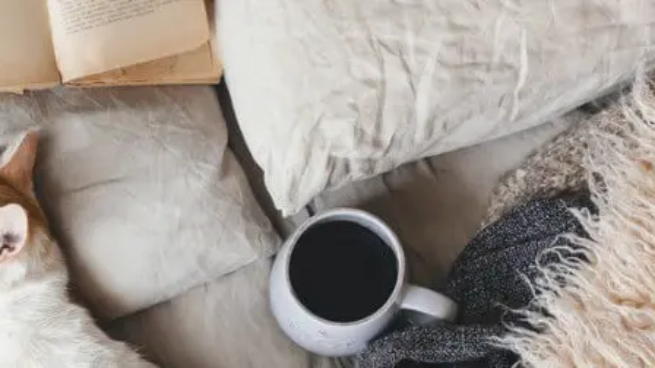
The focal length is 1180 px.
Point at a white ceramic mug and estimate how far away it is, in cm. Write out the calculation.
Pixel: (356, 329)
Opposite edges: (271, 297), (451, 300)
Apparent span = sqrt((451 - 271)^2 + (300 - 297)^2) = 180 px
Actual span ≈ 11.9 cm
Depth = focal length * actual span / apparent span = 1180 * 11.9 / 180 = 78.0 cm
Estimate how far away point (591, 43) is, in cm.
71.8
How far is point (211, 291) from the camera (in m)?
0.844
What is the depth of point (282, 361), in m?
0.839
